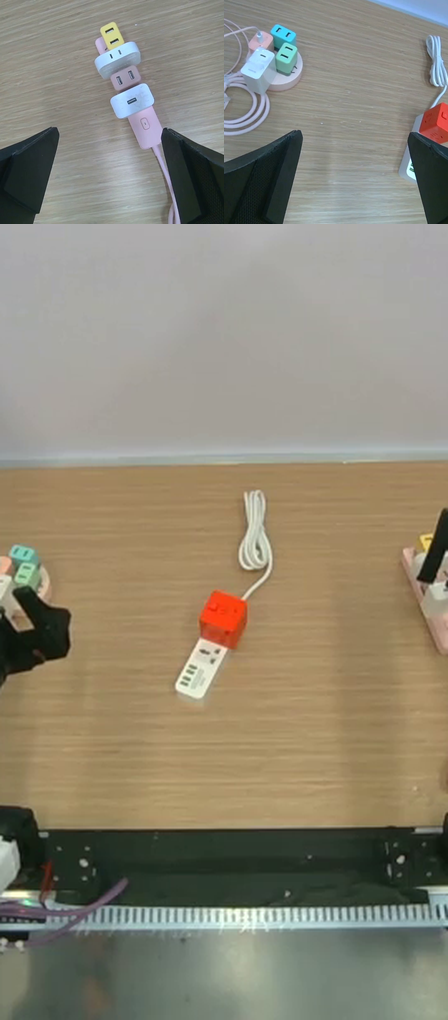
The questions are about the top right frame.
Measured left/right from the fingertips, the round socket at (284, 81) sits 13.4 cm to the left.
Ignoring sideways offset, the round socket at (284, 81) is ahead of the fingertips along the gripper's pointing direction by 18.3 cm.
